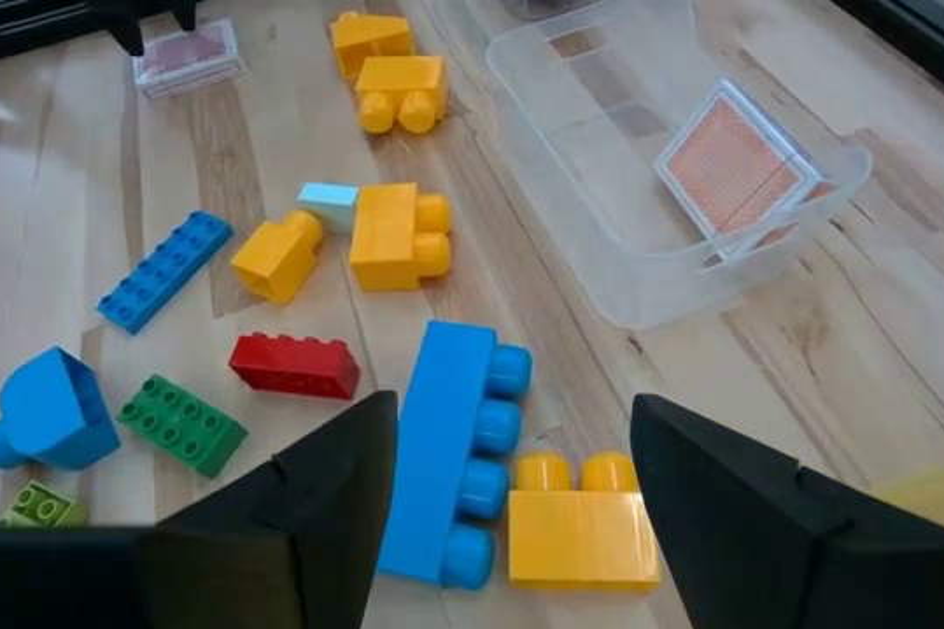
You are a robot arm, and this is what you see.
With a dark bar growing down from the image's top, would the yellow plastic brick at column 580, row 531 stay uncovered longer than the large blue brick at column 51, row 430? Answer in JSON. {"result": "yes"}
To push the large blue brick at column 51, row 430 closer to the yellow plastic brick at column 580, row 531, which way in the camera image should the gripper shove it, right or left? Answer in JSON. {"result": "right"}
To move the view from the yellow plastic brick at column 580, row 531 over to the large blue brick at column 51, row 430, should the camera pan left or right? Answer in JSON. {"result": "left"}
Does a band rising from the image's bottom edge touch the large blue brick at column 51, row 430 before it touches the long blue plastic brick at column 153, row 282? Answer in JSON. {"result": "yes"}
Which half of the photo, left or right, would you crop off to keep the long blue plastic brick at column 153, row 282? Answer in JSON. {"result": "right"}
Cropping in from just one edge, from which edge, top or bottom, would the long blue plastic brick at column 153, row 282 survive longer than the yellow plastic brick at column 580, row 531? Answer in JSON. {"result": "bottom"}
